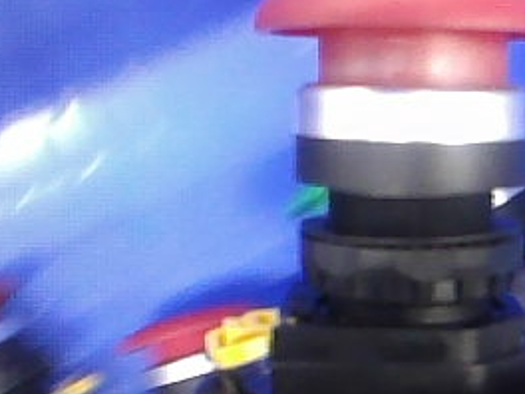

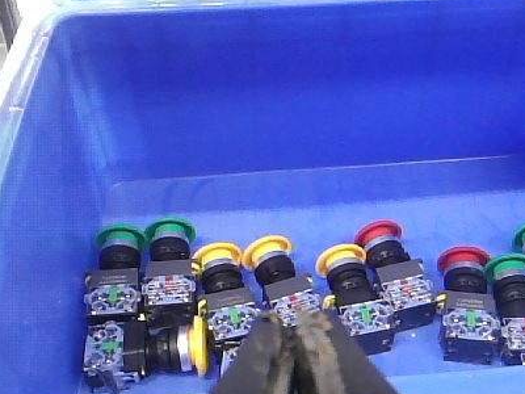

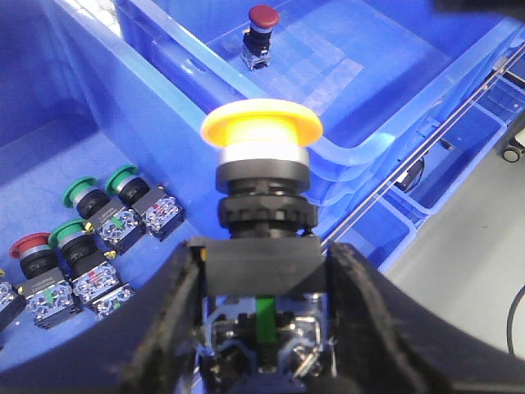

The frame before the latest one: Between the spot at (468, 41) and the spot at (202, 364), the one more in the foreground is the spot at (202, 364).
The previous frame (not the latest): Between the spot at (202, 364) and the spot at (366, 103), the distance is twenty-five centimetres.
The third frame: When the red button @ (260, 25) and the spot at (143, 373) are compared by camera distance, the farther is the red button @ (260, 25).
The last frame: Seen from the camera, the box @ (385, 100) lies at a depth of fifty-six centimetres.
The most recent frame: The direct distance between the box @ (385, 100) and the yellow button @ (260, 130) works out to forty-nine centimetres.
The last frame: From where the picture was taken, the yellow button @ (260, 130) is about eleven centimetres away.
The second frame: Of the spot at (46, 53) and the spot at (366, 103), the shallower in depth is the spot at (46, 53).
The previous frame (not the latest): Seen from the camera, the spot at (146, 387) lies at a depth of forty-two centimetres.
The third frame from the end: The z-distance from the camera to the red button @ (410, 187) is eleven centimetres.
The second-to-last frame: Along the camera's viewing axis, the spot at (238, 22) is forty-six centimetres out.
